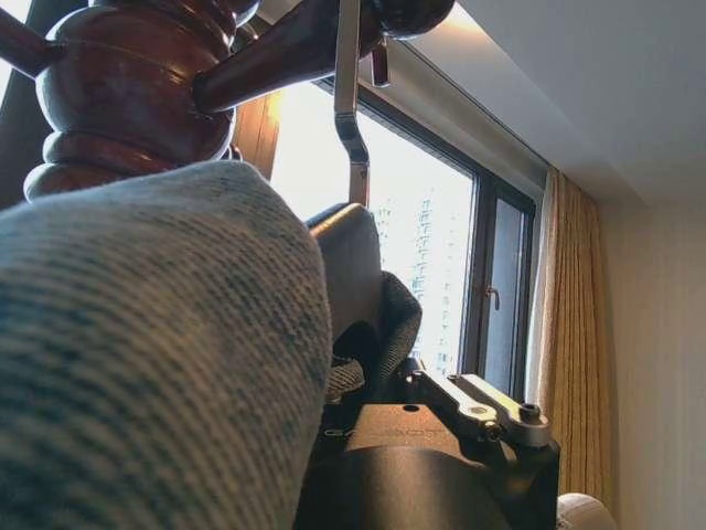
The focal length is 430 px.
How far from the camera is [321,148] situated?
1758 mm

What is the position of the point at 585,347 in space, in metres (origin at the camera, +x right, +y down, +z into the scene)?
(1.296, 0.442, 2.376)

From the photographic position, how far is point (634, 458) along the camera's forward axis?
234.6 centimetres

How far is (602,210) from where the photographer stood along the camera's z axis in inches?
108.57

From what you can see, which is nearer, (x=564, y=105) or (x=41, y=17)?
(x=41, y=17)

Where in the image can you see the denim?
[145, 353]

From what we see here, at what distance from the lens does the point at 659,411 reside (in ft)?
7.614

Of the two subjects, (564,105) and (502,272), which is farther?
(502,272)

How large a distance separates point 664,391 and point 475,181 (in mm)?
1533

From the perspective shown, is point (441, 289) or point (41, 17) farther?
point (441, 289)

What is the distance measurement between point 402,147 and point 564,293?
3.950ft

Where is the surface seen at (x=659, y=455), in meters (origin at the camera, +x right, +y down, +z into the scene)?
(1.638, 1.002, 2.279)

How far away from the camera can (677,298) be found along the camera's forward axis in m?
2.375

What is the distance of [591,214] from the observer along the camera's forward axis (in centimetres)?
265.1

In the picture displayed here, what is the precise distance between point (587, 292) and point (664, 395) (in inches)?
26.25

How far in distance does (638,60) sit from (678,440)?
1.950 metres

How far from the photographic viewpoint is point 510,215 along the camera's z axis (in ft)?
8.919

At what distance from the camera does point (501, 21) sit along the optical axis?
1318mm
